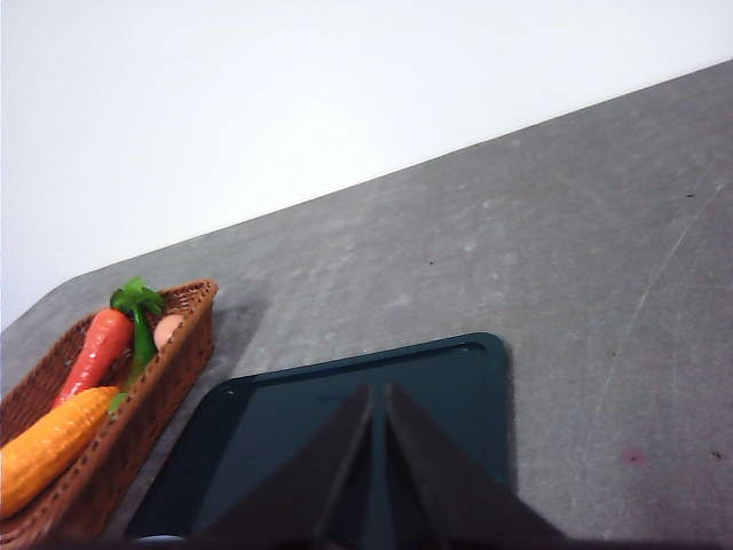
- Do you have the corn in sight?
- yes
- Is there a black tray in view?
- yes
